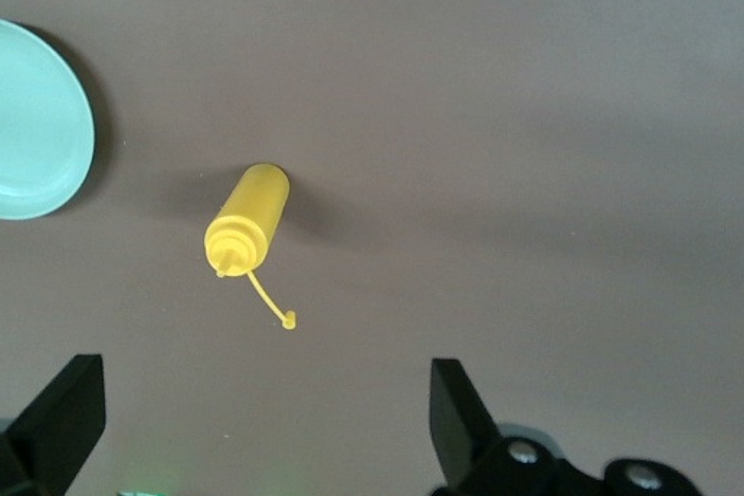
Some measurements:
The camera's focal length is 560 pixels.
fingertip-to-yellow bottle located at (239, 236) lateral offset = 3.7 centimetres to the left
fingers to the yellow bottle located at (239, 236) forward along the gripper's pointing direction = 24.2 centimetres
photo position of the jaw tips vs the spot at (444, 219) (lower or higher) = lower
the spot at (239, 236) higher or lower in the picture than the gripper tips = higher
